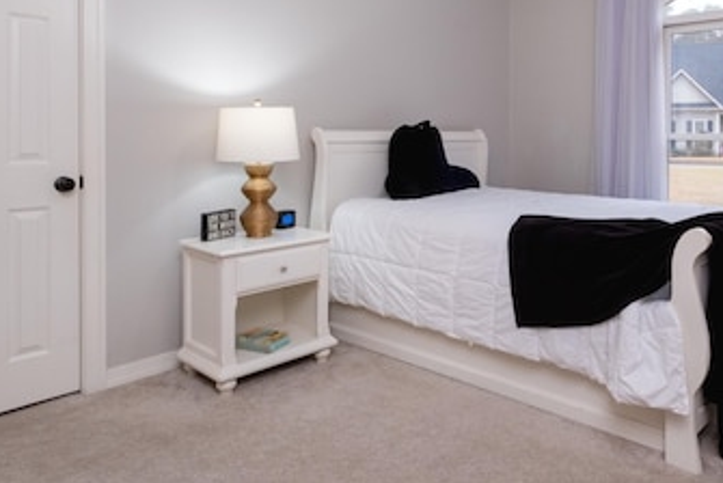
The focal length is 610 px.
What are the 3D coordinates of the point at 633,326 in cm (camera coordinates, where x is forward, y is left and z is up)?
(209, -97, -30)

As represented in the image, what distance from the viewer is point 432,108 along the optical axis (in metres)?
4.34

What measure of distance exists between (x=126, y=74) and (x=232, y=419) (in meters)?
1.63

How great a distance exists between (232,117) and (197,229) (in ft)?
2.05

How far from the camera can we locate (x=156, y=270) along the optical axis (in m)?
3.24

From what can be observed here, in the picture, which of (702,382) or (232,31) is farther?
(232,31)

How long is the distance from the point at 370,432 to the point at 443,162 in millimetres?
1806

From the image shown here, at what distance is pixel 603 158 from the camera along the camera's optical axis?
419cm

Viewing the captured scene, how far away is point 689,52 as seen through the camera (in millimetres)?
3884

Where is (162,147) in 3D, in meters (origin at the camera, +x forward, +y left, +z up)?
(3.16, 0.94, 0.48)

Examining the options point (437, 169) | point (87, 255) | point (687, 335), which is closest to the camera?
point (687, 335)

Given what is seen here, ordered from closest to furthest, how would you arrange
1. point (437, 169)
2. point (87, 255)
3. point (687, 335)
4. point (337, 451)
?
point (687, 335), point (337, 451), point (87, 255), point (437, 169)

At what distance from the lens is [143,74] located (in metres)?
3.05

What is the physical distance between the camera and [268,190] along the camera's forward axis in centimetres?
319

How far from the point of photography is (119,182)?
306cm

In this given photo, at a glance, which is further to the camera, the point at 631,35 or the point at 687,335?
the point at 631,35

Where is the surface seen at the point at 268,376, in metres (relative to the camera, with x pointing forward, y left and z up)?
(3.17, 0.41, -0.62)

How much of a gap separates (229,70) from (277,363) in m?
1.52

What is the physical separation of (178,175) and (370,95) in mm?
1345

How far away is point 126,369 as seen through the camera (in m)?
3.20

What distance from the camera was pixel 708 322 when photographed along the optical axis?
2.05 metres

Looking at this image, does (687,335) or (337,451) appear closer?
(687,335)

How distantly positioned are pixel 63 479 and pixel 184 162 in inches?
57.7
